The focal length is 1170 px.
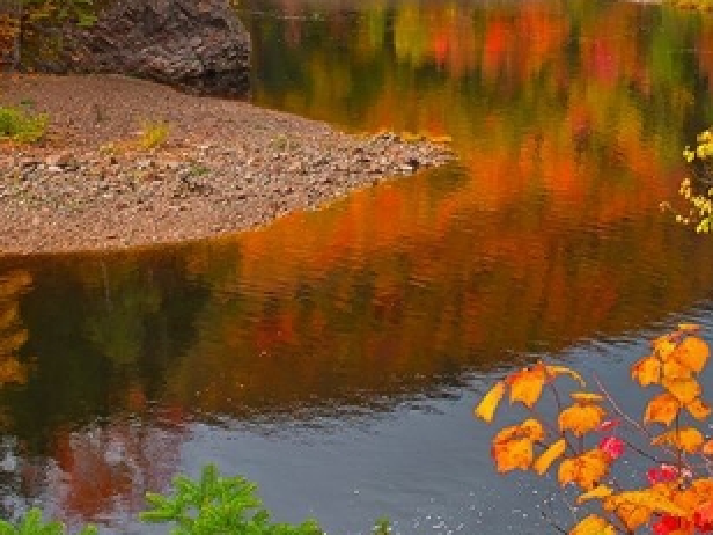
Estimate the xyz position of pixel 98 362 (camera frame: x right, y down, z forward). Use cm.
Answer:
(-343, 125, 1613)

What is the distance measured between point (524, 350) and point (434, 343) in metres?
1.32

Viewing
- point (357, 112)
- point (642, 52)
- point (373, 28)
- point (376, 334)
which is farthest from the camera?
point (373, 28)

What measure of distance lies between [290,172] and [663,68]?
1913 cm

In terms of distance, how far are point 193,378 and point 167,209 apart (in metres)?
7.13

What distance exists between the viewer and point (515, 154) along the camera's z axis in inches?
1078

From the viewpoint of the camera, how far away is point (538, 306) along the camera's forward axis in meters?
17.7

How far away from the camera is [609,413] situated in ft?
44.1

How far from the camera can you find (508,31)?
50.8m

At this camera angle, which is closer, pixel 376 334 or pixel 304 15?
pixel 376 334

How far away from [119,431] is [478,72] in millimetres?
27375

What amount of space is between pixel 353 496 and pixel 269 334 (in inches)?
186

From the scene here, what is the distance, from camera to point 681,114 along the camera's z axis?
31.2 m

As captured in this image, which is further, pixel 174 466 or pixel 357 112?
pixel 357 112

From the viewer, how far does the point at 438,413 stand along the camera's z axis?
47.9ft

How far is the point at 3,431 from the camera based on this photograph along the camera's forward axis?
46.3ft

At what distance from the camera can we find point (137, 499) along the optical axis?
1271cm

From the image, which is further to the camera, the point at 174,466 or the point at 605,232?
the point at 605,232

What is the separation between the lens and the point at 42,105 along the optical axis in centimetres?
2887

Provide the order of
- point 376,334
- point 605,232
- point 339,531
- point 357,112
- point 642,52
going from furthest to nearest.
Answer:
point 642,52, point 357,112, point 605,232, point 376,334, point 339,531

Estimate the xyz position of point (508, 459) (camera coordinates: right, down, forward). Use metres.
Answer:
(0.60, 0.75, 4.67)

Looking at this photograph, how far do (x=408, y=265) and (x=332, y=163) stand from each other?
21.0 feet

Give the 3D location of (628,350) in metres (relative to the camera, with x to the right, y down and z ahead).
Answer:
(3.73, 1.14, 15.98)
